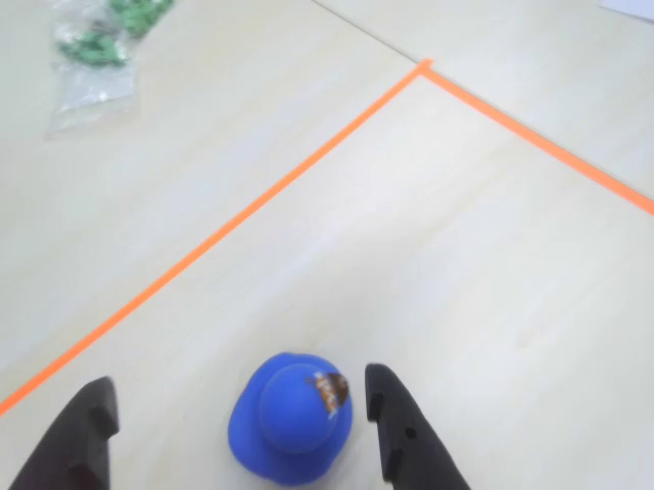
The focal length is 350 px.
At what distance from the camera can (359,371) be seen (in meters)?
0.19

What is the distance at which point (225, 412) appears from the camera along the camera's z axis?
19.2 centimetres

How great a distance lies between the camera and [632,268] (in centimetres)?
18.7

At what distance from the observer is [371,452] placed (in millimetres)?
167

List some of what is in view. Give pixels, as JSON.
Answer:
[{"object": "blue duck", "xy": [294, 415]}]

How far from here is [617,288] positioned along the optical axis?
0.602 feet

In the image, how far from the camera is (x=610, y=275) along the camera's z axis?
7.39 inches

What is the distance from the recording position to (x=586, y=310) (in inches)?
7.11
